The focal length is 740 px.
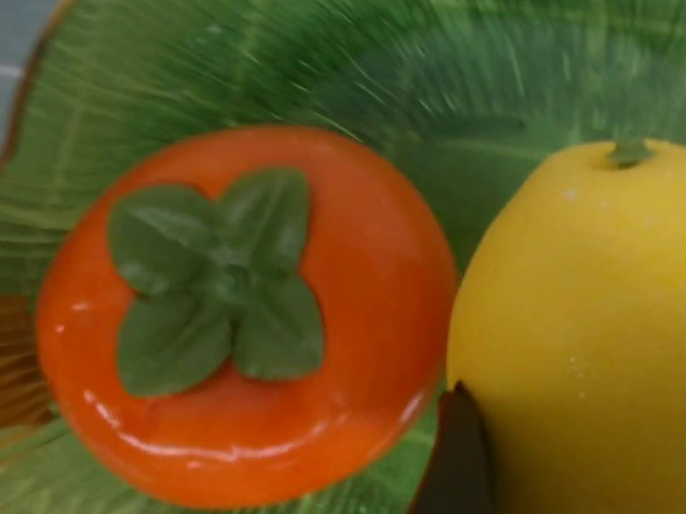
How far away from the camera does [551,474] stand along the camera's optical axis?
0.098 meters

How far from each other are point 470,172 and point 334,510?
0.101 metres

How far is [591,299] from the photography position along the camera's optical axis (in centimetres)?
9.5

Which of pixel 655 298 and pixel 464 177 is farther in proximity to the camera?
pixel 464 177

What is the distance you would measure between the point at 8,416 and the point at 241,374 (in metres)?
0.073

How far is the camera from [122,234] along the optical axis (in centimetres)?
16.3

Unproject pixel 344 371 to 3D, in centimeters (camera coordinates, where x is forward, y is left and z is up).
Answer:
(15.4, 0.0, -2.4)

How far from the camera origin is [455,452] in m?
0.096

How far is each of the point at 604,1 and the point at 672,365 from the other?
13.4 centimetres

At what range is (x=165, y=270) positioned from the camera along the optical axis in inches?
6.35

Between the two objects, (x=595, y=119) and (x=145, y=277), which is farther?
(x=595, y=119)

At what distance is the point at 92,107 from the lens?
0.202 m

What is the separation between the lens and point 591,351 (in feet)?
0.309

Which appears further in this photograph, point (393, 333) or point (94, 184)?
point (94, 184)

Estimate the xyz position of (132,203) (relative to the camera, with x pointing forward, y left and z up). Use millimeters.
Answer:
(164, 45, 12)

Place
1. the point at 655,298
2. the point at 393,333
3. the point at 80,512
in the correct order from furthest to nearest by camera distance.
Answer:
the point at 80,512, the point at 393,333, the point at 655,298

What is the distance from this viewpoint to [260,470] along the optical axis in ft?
0.508

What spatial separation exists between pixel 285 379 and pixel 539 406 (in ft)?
0.223

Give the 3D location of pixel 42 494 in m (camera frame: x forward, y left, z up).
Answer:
(0.189, 0.074, -0.059)

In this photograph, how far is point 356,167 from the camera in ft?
0.549

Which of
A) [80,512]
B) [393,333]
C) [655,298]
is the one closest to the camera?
[655,298]

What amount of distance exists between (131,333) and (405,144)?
9.8cm

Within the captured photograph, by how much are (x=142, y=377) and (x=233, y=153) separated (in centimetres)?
5.4
